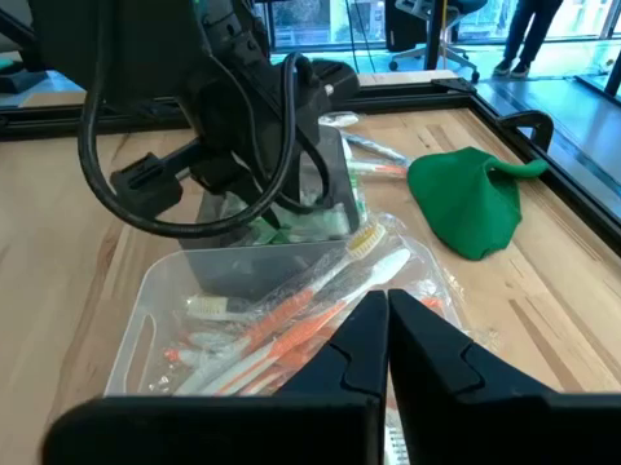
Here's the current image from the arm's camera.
[INFO] pixel (x=318, y=320) distance to camera (mm): 273
[INFO] pixel (x=303, y=224) distance to camera (mm): 332
[INFO] pixel (x=423, y=159) distance to camera (mm): 507
[INFO] pixel (x=346, y=40) distance to camera (mm): 3574
[INFO] pixel (x=281, y=286) distance to camera (mm): 289
[INFO] pixel (x=532, y=39) distance to camera (mm): 3049
